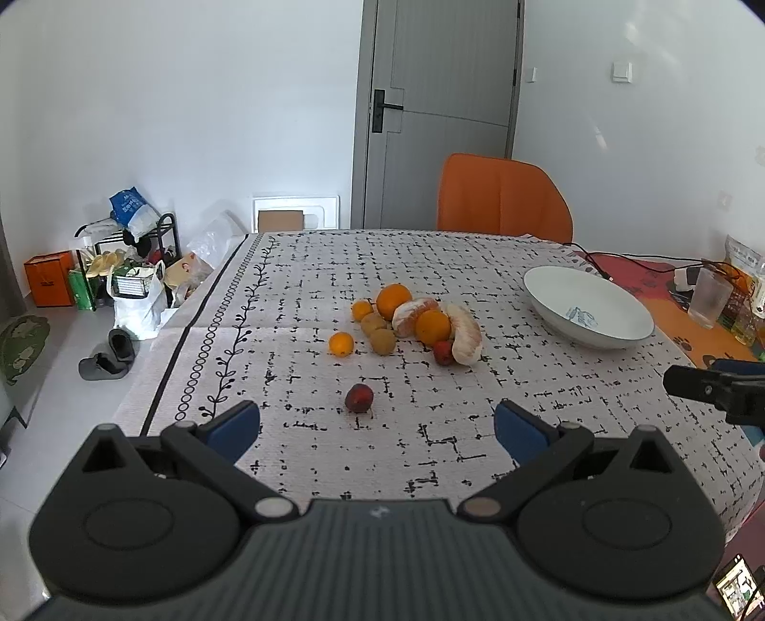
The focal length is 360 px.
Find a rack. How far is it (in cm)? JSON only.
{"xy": [163, 227], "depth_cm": 159.5}
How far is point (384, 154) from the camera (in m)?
1.72
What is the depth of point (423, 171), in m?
1.79
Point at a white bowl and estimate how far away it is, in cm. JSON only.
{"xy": [585, 307], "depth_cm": 47.4}
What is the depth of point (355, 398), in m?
0.28
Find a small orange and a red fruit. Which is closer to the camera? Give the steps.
Small orange: pixel (434, 326), depth ≈ 36.7 cm
Red fruit: pixel (359, 397), depth ≈ 28.2 cm
Comparison: 28.2 < 36.7
Answer: red fruit
